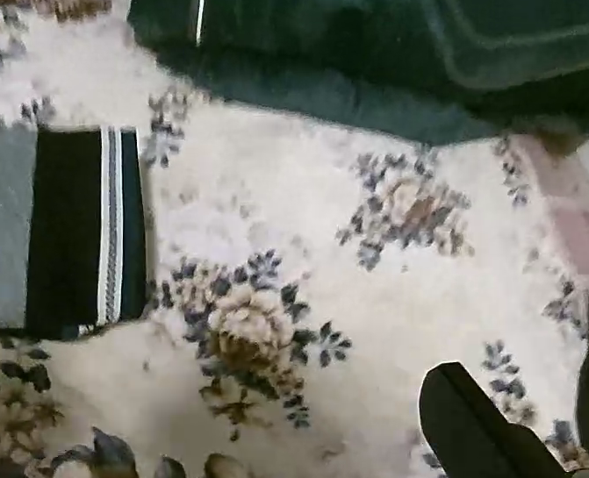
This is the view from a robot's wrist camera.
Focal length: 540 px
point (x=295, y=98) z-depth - 0.737 m
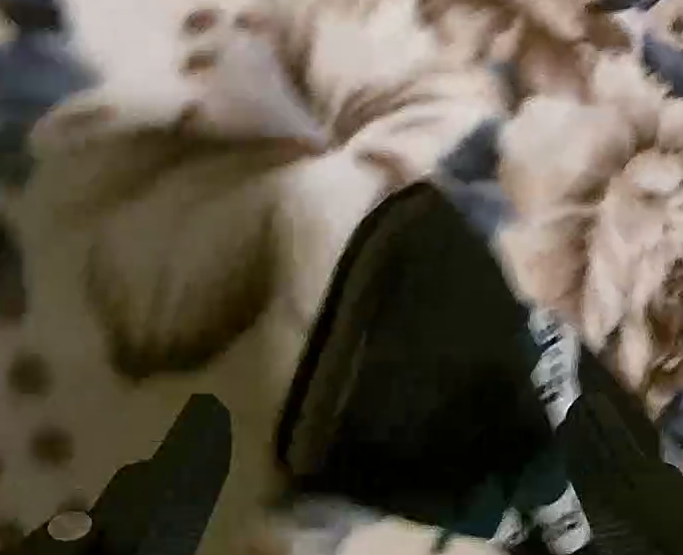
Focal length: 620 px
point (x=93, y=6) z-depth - 0.165 m
